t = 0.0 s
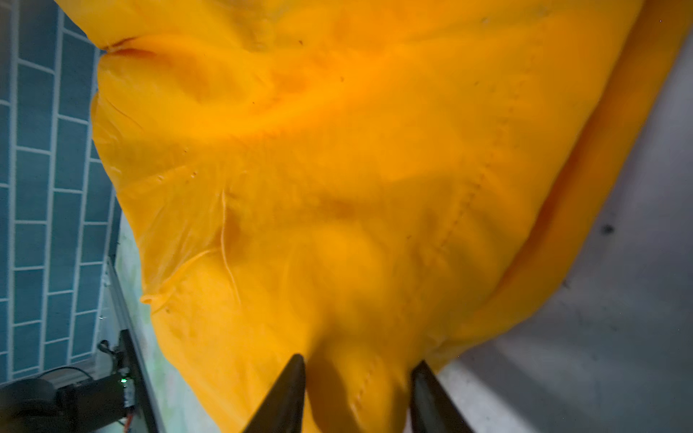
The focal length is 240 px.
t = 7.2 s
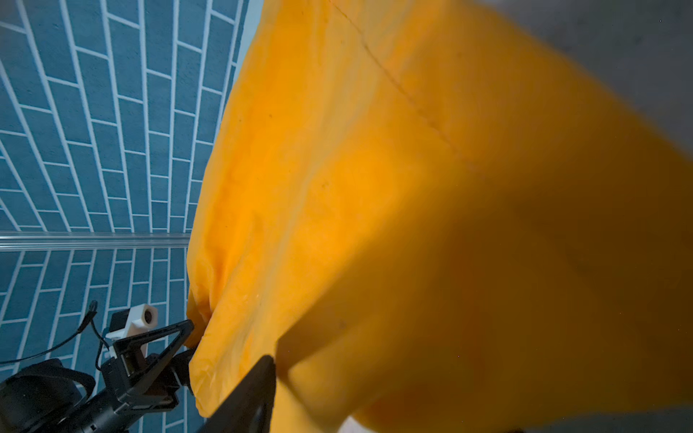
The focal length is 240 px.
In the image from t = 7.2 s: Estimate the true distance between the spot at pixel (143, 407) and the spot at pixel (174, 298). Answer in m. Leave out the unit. 0.468
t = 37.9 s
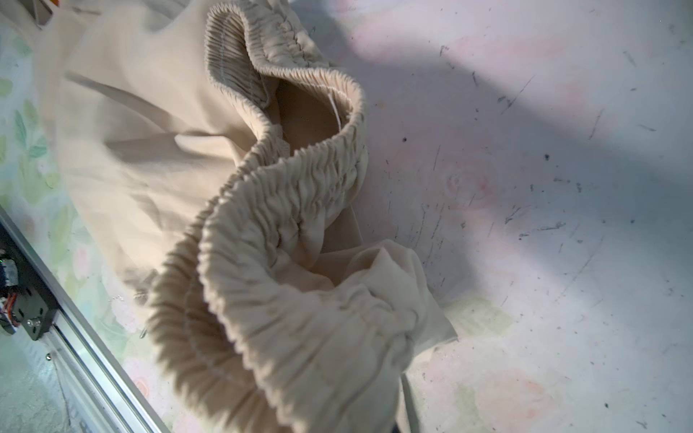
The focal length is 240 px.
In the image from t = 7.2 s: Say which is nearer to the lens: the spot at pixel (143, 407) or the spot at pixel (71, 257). spot at pixel (143, 407)
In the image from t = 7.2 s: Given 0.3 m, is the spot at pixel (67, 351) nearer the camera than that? no
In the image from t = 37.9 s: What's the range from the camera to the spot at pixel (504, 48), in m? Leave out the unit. 0.166
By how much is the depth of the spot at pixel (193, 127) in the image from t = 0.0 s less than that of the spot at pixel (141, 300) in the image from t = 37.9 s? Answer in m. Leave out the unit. 0.100
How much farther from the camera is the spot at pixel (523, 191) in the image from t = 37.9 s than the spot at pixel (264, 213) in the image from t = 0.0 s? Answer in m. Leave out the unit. 0.034
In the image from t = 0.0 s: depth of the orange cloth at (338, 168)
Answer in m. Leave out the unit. 0.118
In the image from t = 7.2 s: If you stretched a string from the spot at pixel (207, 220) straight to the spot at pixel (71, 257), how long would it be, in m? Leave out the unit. 0.670
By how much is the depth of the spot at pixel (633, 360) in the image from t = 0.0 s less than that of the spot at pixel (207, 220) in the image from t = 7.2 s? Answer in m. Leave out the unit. 0.198
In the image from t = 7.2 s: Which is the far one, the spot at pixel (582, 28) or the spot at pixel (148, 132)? spot at pixel (148, 132)
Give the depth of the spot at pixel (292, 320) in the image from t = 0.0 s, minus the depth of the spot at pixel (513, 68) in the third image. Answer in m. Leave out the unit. -0.058
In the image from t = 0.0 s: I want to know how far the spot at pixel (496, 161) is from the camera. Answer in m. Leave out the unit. 0.084
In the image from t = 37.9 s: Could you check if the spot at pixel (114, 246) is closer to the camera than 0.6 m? yes
